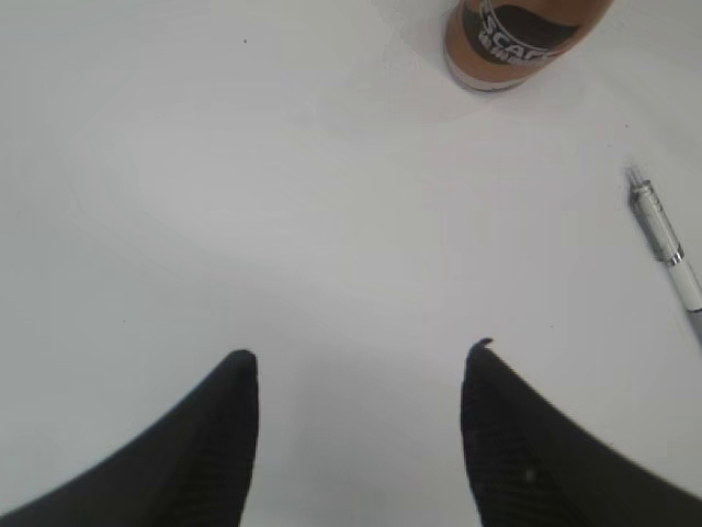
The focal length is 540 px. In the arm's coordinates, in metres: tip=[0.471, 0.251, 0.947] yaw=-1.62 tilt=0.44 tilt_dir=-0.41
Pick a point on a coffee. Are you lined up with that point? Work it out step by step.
Coffee: at (516, 43)
Going straight down, the gripper lands at: (302, 314)
Error right in the image ≈ 0.093 m
Error up in the image ≈ 0.132 m
Image right, in the arm's axes = (cos(yaw), sin(yaw)) = (cos(-1.62), sin(-1.62)) = (-0.049, -0.999)
Image up, in the arm's axes = (-sin(yaw), cos(yaw)) = (0.999, -0.049)
Move = error right × image right + error up × image up = 0.093 × (-0.049, -0.999) + 0.132 × (0.999, -0.049) = (0.127, -0.099) m
Target = tip + move = (0.471, 0.251) + (0.127, -0.099) = (0.598, 0.152) m
Distance to move = √(0.127² + (-0.099)²) = 0.161 m
Lined up (within 0.02 m)? 0.161 ≥ 0.02, so no
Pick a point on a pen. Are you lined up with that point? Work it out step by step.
Pen: at (664, 236)
Going straight down, the gripper lands at: (302, 314)
Error right in the image ≈ 0.215 m
Error up in the image ≈ 0.047 m
Image right, in the arm's axes = (cos(yaw), sin(yaw)) = (cos(-1.62), sin(-1.62)) = (-0.049, -0.999)
Image up, in the arm's axes = (-sin(yaw), cos(yaw)) = (0.999, -0.049)
Move = error right × image right + error up × image up = 0.215 × (-0.049, -0.999) + 0.047 × (0.999, -0.049) = (0.036, -0.217) m
Target = tip + move = (0.471, 0.251) + (0.036, -0.217) = (0.507, 0.034) m
Distance to move = √(0.036² + (-0.217)²) = 0.220 m
Lined up (within 0.02 m)? 0.220 ≥ 0.02, so no
